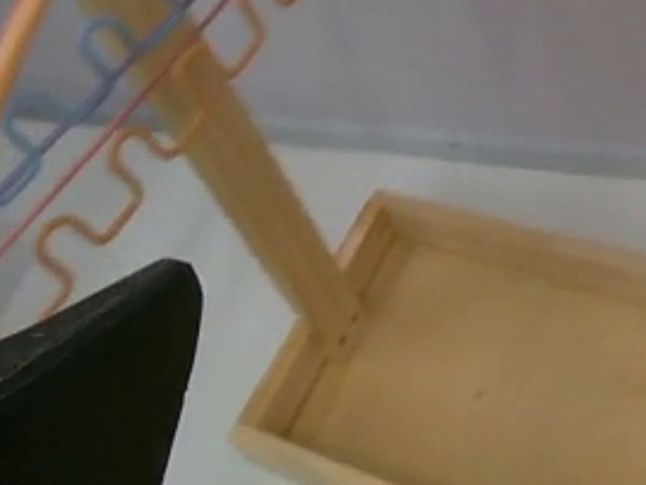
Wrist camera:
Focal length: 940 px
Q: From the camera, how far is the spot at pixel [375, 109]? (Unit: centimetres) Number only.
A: 90.0
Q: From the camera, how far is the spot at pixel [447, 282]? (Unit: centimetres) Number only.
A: 78.5
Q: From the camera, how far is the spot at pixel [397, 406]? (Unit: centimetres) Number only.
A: 74.0
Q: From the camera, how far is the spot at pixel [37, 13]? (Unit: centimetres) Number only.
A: 35.4
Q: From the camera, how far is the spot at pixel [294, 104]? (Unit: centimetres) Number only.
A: 94.2
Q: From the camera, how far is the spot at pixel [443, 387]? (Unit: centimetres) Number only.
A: 73.5
